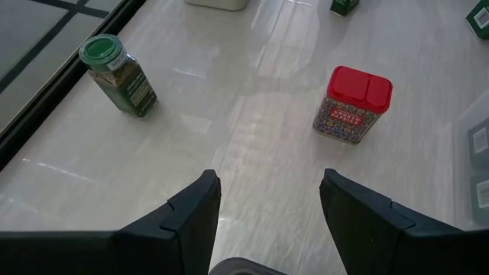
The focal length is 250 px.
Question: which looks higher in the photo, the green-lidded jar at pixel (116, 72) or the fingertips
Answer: the green-lidded jar at pixel (116, 72)

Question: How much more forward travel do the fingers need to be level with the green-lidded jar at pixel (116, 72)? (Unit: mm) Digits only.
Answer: 198

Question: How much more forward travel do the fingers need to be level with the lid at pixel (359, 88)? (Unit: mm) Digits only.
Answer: 175

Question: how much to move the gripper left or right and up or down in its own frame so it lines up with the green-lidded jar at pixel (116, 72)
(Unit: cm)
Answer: 16.2 left, then 3.2 up

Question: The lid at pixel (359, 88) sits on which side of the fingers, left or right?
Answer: right

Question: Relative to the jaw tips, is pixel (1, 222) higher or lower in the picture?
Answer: lower

